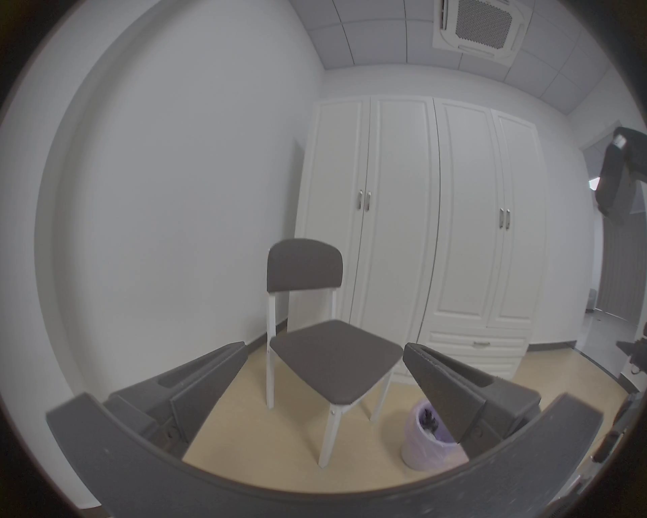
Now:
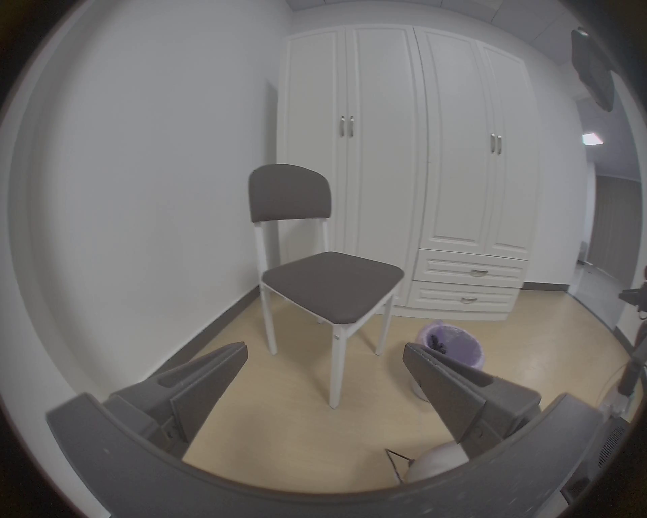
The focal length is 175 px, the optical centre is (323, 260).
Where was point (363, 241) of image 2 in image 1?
[369, 310]
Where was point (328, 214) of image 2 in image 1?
[338, 285]
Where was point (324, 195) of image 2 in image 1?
[336, 270]
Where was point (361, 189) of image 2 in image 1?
[372, 262]
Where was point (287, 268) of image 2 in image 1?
[294, 337]
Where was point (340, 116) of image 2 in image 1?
[359, 189]
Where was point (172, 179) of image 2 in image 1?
[198, 232]
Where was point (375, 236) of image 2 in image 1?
[381, 307]
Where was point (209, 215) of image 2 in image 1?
[227, 268]
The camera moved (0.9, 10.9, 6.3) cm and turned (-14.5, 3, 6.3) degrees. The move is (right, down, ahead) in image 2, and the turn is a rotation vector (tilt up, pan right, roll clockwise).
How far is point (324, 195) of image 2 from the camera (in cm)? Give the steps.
Match in image 1: (336, 270)
Lens distortion: small
Corrected for the turn = (336, 270) rotated by (14.5, -3, -6.3) degrees = (326, 224)
Disparity in y = 224 - 195 = 29 px
Pixels from centre = 224 - 260 = -36 px
Depth = (focal length * move down - pixels from centre * move ahead) / disparity = (175 * 10.9 - (-36) * 6.3) / 29 = (1907.5 - (-226.8)) / 29 = 2134.3 / 29 = 73.6 cm
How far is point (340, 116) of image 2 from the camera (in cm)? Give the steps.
Match in image 1: (359, 189)
Lens distortion: too large to triangulate
Estimated depth ≈ 72.7 cm
